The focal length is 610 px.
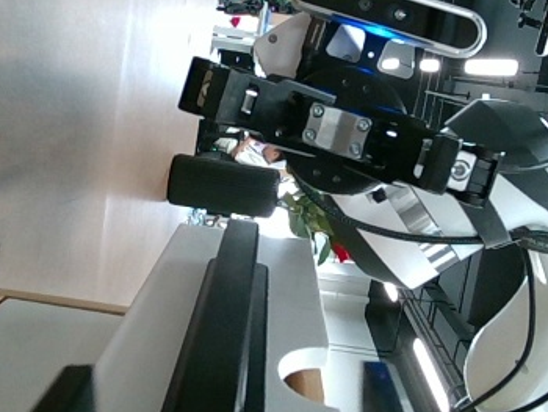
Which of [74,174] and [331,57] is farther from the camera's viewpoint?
[74,174]

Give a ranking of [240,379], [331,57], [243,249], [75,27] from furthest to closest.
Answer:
[75,27]
[331,57]
[243,249]
[240,379]

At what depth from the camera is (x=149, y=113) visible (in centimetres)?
82.5

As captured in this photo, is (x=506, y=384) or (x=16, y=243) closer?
(x=16, y=243)

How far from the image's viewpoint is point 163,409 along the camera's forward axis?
0.147 meters

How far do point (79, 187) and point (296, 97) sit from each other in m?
0.303

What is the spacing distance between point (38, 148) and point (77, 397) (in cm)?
32.8

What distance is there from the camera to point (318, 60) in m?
0.356

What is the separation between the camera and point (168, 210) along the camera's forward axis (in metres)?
1.161

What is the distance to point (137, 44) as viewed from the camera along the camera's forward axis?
0.683 m

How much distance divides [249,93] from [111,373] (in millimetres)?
180

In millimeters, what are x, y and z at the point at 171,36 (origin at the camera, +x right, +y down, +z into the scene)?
(-151, -249, 875)

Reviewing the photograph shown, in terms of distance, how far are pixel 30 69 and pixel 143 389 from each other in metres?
0.299

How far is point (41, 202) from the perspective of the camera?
464 millimetres

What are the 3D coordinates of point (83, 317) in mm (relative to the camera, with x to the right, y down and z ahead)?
(-129, 75, 415)

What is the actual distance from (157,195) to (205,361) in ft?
2.837

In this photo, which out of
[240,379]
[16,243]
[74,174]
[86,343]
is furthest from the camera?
[74,174]

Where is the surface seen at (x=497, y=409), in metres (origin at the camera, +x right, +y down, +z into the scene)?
(0.214, 0.194, 0.599)

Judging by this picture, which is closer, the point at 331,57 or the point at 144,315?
the point at 144,315

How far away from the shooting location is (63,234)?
0.531 metres

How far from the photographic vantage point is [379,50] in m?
0.349

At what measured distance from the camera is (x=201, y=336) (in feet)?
0.554

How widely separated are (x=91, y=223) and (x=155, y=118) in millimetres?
289
